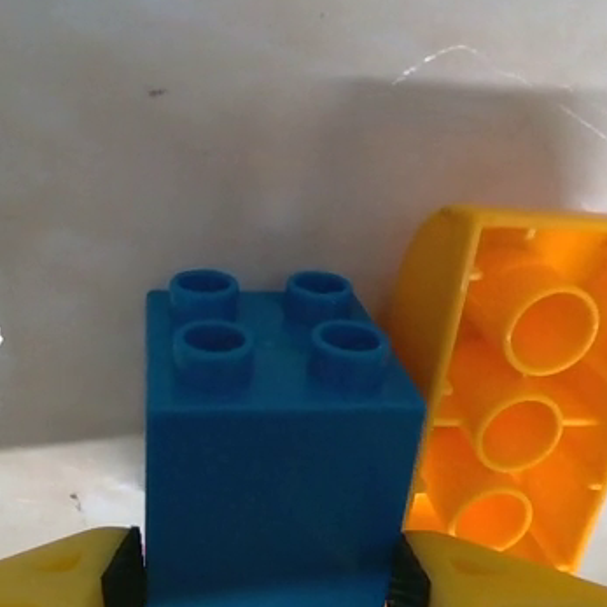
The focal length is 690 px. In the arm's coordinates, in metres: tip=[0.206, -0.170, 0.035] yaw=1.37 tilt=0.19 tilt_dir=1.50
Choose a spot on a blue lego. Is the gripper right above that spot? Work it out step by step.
Blue lego: at (286, 415)
Where the gripper would land: (267, 563)
Gap right in the picture: about 0.000 m
Gap up in the picture: about 0.029 m
Picture right, in the arm's axes = (cos(yaw), sin(yaw)) = (cos(1.37), sin(1.37)) = (0.199, 0.980)
Picture up, in the arm's axes = (-sin(yaw), cos(yaw)) = (-0.980, 0.199)
Move = gap right * picture right + gap up * picture up = 0.000 * (0.199, 0.980) + 0.029 * (-0.980, 0.199) = (-0.028, 0.006) m
Goal = tip + move = (0.206, -0.170) + (-0.028, 0.006) = (0.178, -0.164) m
Distance to move = sqrt((-0.028)^2 + 0.006^2) = 0.029 m
Lined up (within 0.02 m)? 0.029 >= 0.02, so no
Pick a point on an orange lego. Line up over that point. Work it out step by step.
Orange lego: at (530, 319)
Where the gripper would land: (267, 563)
Gap right in the picture: about 0.035 m
Gap up in the picture: about 0.032 m
Picture right, in the arm's axes = (cos(yaw), sin(yaw)) = (cos(1.37), sin(1.37)) = (0.199, 0.980)
Picture up, in the arm's axes = (-sin(yaw), cos(yaw)) = (-0.980, 0.199)
Move = gap right * picture right + gap up * picture up = 0.035 * (0.199, 0.980) + 0.032 * (-0.980, 0.199) = (-0.024, 0.041) m
Goal = tip + move = (0.206, -0.170) + (-0.024, 0.041) = (0.182, -0.129) m
Distance to move = sqrt((-0.024)^2 + 0.041^2) = 0.048 m
Lined up already (within 0.02 m)? 0.048 >= 0.02, so no
